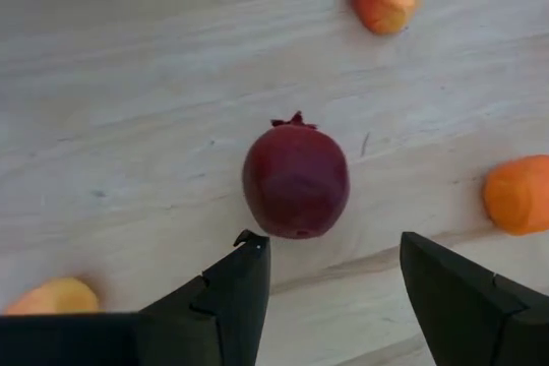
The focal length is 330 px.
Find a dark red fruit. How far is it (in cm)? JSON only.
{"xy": [296, 183], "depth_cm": 12.6}
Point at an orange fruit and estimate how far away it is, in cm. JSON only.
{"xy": [531, 193], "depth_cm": 15.5}
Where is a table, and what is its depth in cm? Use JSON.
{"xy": [99, 121], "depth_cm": 15.5}
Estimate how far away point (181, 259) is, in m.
0.158
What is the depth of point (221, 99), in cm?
16.4
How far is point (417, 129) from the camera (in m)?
0.179
